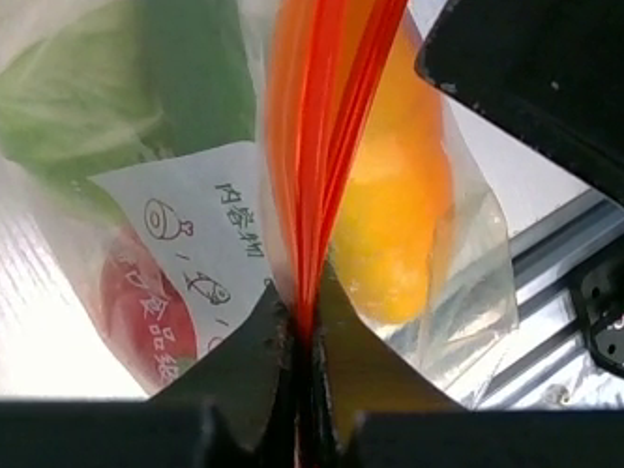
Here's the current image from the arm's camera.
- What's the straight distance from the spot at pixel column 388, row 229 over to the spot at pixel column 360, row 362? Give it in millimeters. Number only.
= 118
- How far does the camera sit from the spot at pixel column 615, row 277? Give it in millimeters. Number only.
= 431
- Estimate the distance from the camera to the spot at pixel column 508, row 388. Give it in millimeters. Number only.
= 422
